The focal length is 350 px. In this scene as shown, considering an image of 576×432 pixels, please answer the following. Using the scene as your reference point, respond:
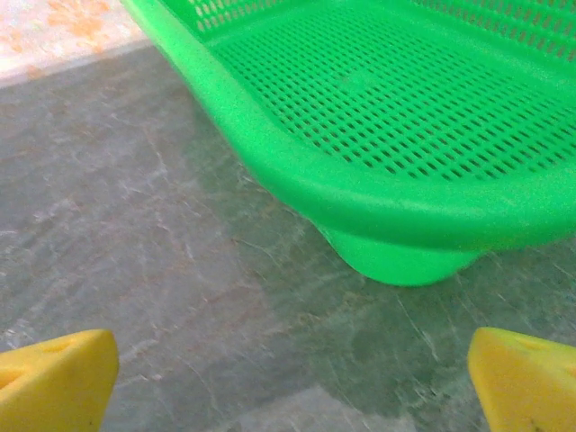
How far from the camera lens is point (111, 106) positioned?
29.9 centimetres

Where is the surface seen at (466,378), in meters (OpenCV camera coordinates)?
(0.067, 0.064, 0.134)

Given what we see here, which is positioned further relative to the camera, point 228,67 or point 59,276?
point 228,67

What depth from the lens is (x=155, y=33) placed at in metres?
0.193

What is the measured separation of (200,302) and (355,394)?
3.21 inches

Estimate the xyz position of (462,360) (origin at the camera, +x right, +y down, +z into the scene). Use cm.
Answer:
(6.7, 5.8, 13.8)

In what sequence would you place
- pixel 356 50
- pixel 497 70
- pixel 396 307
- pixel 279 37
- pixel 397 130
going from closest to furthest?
pixel 396 307
pixel 397 130
pixel 497 70
pixel 356 50
pixel 279 37

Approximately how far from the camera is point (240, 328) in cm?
15.9

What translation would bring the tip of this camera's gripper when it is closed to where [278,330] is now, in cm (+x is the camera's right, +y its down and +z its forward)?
(-0.6, 1.7, 6.2)

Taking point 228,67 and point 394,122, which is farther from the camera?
point 228,67

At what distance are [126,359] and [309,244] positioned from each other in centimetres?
10.0

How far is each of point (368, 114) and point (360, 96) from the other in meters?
0.022

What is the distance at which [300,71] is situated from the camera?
28.4 centimetres

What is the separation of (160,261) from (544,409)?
17.0 cm

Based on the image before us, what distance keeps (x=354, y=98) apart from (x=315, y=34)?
110mm

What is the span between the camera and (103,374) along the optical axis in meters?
0.088

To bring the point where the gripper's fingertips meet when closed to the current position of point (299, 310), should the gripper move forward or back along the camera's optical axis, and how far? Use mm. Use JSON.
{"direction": "forward", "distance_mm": 67}

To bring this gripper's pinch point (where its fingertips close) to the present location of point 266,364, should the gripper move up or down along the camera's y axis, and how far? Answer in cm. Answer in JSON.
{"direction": "down", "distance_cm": 2.8}

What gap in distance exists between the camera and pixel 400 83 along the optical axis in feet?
0.834

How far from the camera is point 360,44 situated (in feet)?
0.978

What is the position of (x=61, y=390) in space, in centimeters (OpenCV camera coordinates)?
(-4.8, 3.7, 7.3)

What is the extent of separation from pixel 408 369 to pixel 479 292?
1.90 inches

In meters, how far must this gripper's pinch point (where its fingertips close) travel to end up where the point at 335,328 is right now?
0.064

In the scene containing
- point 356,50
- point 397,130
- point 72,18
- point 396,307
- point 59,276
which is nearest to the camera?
point 396,307

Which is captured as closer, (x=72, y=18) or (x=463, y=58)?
(x=463, y=58)

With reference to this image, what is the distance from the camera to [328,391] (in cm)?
13.7

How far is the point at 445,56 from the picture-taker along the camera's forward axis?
0.886ft
